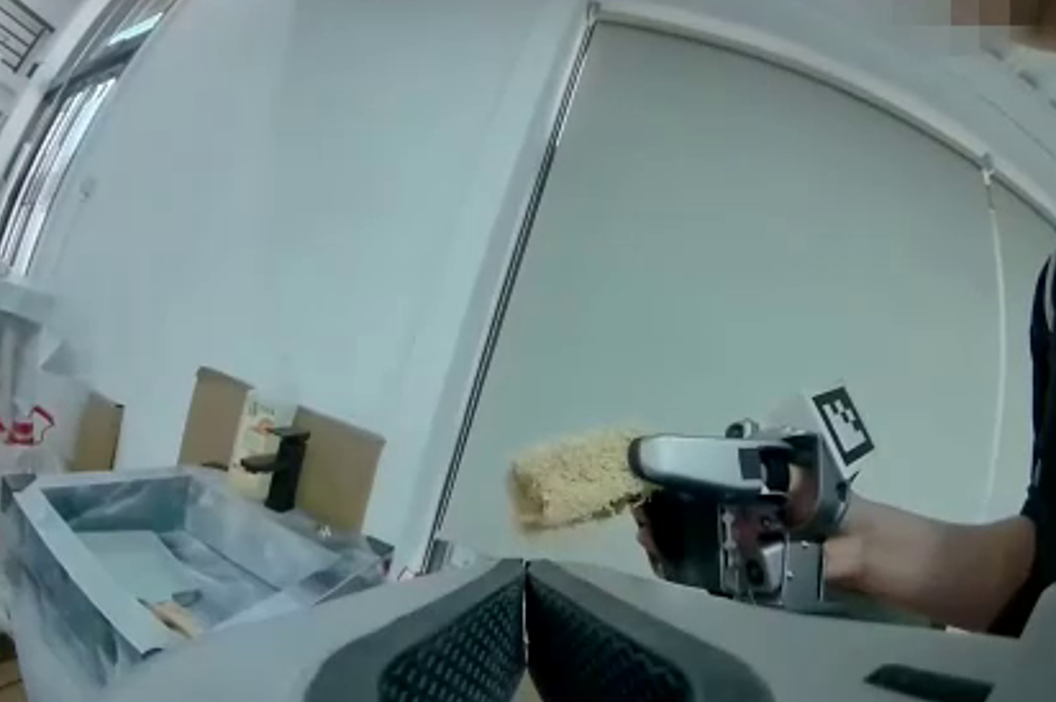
Prompt: What's the grasp width for the scrubber? Answer in centimetres.
Response: About 4.8 centimetres across.

Prompt: What's the depth to the scrubber? Answer in centimetres.
Response: Roughly 20.7 centimetres from the viewpoint.

Prompt: longest dimension the scrubber
Answer in centimetres.
Response: It's 7.0 centimetres long.

